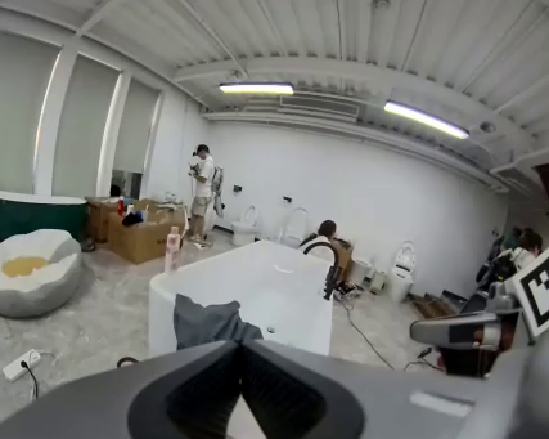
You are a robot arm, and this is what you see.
- Work out how far the spot at (392, 238) is from the camera's viewpoint.
- 3.5 m.
- need distance the cloth at (207, 319) to the spot at (363, 240)
- 3.6 m.
- Which is nearer in depth, the spot at (305, 201) or the spot at (196, 318)?
- The spot at (196, 318).
- How far from the camera would you say the cloth at (207, 319) is?
- 0.5 m.
- quick check: the spot at (383, 252) or the spot at (113, 243) closer to cam?
- The spot at (113, 243).
- Find the real distance, not the image one, between the spot at (305, 201) and the spot at (392, 238).
- 1.8 m.
- What is the distance between the camera and the spot at (363, 240)?
- 3.6 m.
- Report the point-to-point distance between the spot at (196, 318) and the spot at (383, 252).
- 3.8 m.
